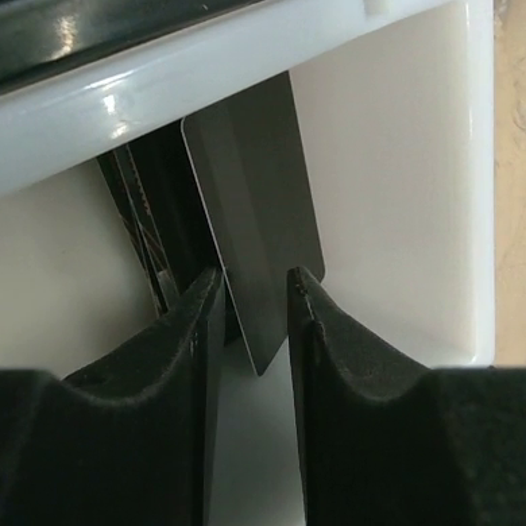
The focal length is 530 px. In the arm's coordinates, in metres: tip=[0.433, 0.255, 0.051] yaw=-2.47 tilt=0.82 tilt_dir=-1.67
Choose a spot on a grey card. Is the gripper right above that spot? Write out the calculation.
Grey card: pixel (254, 201)
Going straight down, the gripper lands at: (245, 270)
Gap right in the image ~ 0.005 m
Gap up in the image ~ 0.019 m
Image right, in the arm's axes = (cos(yaw), sin(yaw)) = (cos(-2.47), sin(-2.47)) = (-0.783, -0.622)
Image up, in the arm's axes = (-sin(yaw), cos(yaw)) = (0.622, -0.783)
Move = gap right * image right + gap up * image up = 0.005 * (-0.783, -0.622) + 0.019 * (0.622, -0.783) = (0.008, -0.018) m
Target = tip + move = (0.433, 0.255) + (0.008, -0.018) = (0.441, 0.237) m
Distance to move = sqrt(0.008**2 + (-0.018)**2) = 0.01970 m
Lined up (within 0.02 m)? 0.01970 < 0.02, so yes
